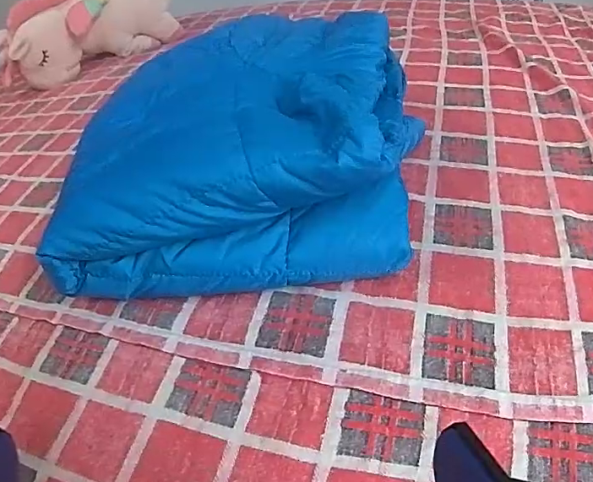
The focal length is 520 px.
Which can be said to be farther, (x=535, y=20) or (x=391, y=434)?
(x=535, y=20)

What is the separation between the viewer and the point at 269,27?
415mm

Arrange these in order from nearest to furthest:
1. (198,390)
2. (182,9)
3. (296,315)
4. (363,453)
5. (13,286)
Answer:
(363,453)
(198,390)
(296,315)
(13,286)
(182,9)

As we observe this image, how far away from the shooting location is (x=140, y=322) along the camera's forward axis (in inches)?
12.34

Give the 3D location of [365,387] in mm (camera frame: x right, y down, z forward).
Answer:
(37, 75, 260)

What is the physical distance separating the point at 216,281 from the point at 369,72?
16.6 cm

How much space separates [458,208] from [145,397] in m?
0.245

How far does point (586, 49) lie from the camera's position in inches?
22.48

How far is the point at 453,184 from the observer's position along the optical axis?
0.383 meters

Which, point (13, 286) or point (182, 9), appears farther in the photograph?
point (182, 9)

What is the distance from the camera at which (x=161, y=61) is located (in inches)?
16.43

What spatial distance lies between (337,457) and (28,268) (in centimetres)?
28.6

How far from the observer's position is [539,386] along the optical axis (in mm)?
246

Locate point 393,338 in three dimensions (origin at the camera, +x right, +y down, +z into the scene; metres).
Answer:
(0.054, 0.053, 0.282)

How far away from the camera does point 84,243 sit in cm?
28.6

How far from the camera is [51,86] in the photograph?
0.728m

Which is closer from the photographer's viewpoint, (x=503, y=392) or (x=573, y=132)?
(x=503, y=392)

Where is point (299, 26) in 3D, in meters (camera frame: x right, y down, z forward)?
(0.006, -0.176, 0.402)

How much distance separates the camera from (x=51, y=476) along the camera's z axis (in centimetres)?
23.4

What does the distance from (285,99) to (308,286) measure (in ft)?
0.379

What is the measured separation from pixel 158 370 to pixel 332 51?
0.238 metres

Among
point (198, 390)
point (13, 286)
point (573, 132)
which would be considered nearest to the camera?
point (198, 390)
